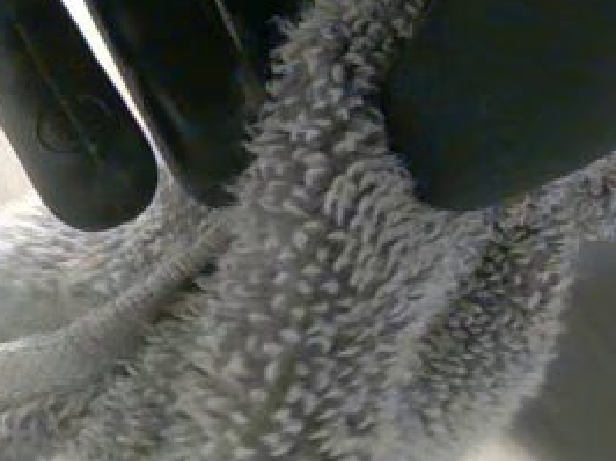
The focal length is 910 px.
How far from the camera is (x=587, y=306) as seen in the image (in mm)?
571

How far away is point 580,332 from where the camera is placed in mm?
566

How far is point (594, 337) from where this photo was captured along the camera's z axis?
56.6cm

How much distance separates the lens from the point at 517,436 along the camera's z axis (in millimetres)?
548

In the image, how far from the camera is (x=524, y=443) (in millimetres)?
547

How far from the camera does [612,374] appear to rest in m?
0.560

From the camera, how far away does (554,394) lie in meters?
0.555
